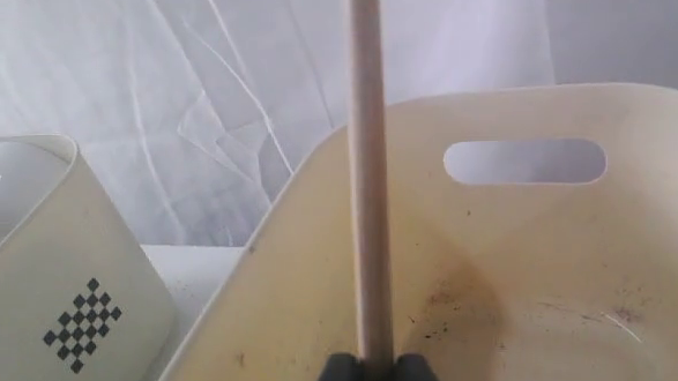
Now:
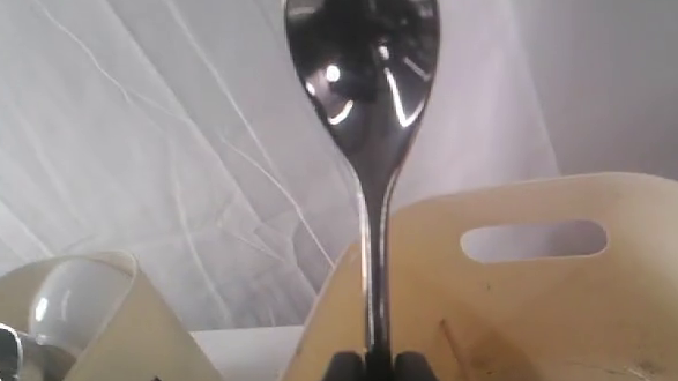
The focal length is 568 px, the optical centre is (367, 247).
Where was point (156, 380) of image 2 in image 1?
[93, 282]
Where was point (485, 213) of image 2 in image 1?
[476, 124]
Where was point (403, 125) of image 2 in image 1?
moved
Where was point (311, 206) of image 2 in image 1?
[282, 116]
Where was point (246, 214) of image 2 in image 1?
[209, 120]
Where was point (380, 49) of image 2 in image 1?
out of view
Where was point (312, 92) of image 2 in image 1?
moved
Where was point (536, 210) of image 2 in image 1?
[533, 125]
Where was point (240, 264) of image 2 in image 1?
[200, 179]
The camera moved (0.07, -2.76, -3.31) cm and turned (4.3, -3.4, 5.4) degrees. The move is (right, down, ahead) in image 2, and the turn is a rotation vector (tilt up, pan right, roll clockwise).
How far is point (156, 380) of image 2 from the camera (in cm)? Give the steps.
In image 1: (93, 282)
Lens distortion: small
Corrected for the turn = (93, 282) rotated by (-4.3, 3.4, -5.4) degrees = (138, 347)
Shift in y = 347 - 380 = -33 px
Pixels from centre = 347 - 247 = 100 px
Depth = (focal length × move down - pixels from centre × move ahead) / shift = (568 × (-2.76) - 100 × (-3.31)) / (-33) = (-1567.68 - (-331)) / (-33) = -1236.68 / (-33) = 37.5 cm
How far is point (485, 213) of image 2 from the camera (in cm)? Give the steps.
In image 1: (476, 124)
Lens distortion: small
Corrected for the turn = (476, 124) rotated by (-4.3, 3.4, -5.4) degrees = (499, 155)
Shift in y = 155 - 213 = -58 px
Pixels from centre = 155 - 247 = -92 px
Depth = (focal length × move down - pixels from centre × move ahead) / shift = (568 × (-2.76) - (-92) × (-3.31)) / (-58) = (-1567.68 - 304.52) / (-58) = -1872.2 / (-58) = 32.3 cm
